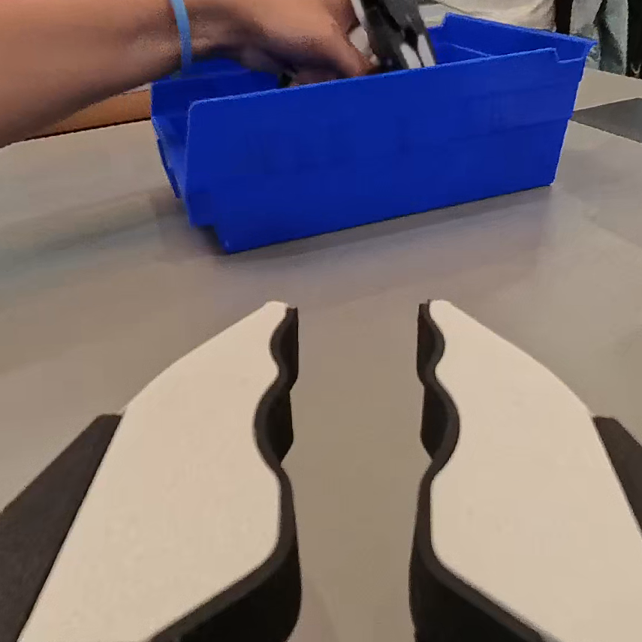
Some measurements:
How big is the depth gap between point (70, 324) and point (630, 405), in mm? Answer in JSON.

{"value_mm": 106}

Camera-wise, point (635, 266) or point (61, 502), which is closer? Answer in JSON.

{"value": "point (61, 502)"}

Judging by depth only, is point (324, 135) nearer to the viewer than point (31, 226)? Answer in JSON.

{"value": true}

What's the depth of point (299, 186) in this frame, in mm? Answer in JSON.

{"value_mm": 404}

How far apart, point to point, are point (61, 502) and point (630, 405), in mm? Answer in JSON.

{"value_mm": 246}

